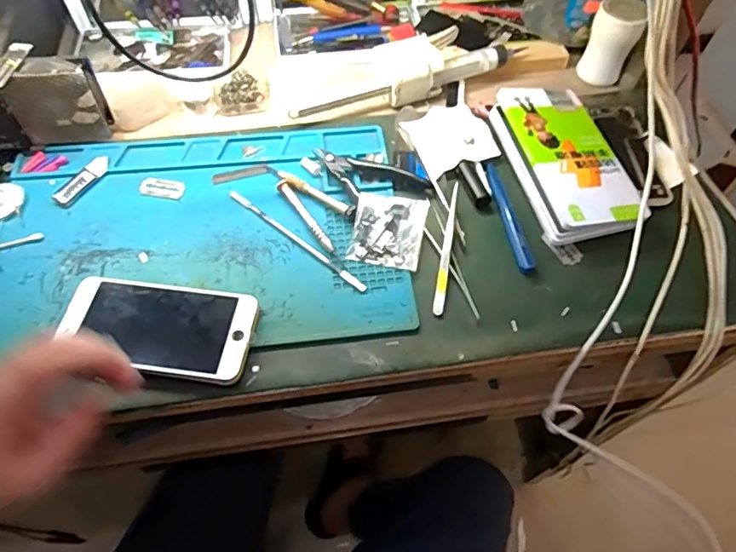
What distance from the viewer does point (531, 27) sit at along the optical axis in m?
0.649

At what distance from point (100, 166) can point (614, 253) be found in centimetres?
51.0

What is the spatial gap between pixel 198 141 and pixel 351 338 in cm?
27.8

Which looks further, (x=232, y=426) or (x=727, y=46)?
(x=727, y=46)

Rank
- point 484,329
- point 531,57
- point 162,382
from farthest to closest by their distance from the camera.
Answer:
point 531,57 > point 484,329 > point 162,382

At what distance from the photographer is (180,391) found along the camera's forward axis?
0.407 meters

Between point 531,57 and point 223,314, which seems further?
point 531,57

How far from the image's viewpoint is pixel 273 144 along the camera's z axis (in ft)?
1.813

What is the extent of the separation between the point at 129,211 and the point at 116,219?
14 millimetres

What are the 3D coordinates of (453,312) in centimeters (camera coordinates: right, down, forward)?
(7.5, 3.2, 45.6)

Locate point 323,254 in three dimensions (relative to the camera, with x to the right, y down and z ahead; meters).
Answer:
(-0.041, -0.020, 0.483)

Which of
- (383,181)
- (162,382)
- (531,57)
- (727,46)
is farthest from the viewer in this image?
(727,46)

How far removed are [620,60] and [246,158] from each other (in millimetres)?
435

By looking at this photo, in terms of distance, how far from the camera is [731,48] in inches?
47.28

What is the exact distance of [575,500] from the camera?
3.697ft

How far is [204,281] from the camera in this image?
46.3 centimetres

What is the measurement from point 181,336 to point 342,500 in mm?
696

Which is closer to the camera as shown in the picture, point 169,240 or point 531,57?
point 169,240

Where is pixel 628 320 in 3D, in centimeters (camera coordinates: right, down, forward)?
(22.4, 3.8, 45.0)

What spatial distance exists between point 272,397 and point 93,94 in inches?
13.87

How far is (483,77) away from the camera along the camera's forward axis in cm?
61.3

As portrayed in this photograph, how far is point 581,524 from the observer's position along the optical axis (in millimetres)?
1111

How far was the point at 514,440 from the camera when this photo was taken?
1116 mm
